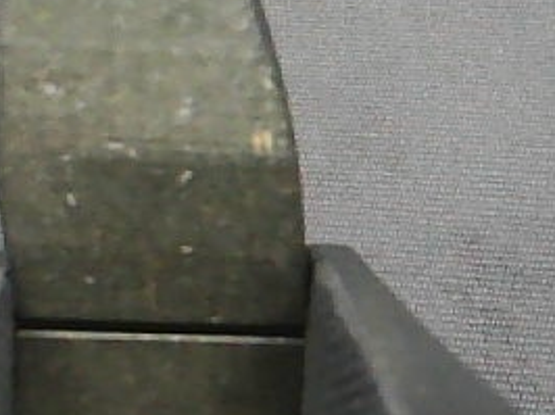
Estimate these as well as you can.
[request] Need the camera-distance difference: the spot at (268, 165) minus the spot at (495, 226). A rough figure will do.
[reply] roughly -24 cm
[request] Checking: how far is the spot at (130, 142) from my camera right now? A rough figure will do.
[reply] roughly 11 cm
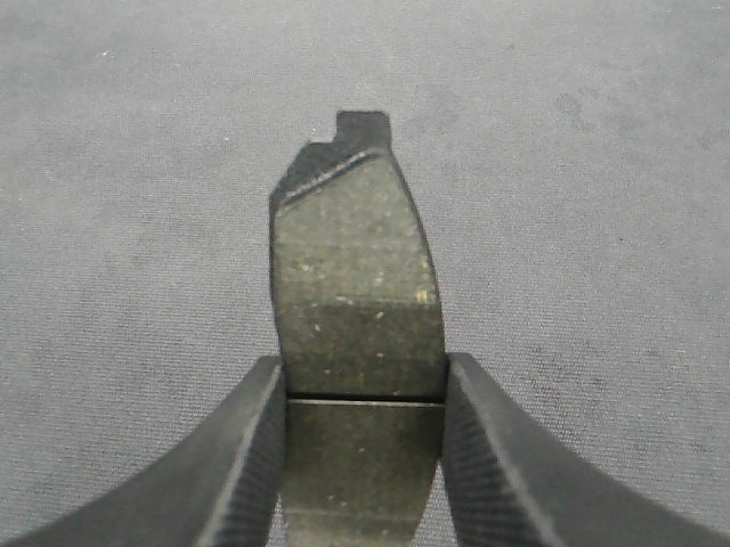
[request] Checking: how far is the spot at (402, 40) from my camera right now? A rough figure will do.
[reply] roughly 52 cm
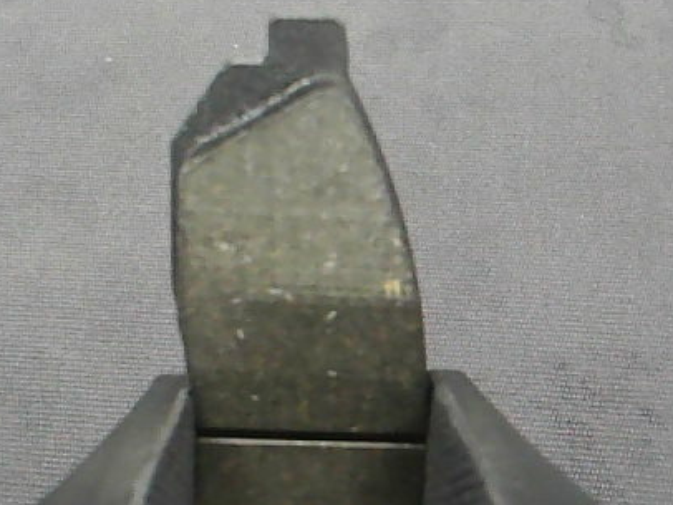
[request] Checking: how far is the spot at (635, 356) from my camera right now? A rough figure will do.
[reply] roughly 35 cm
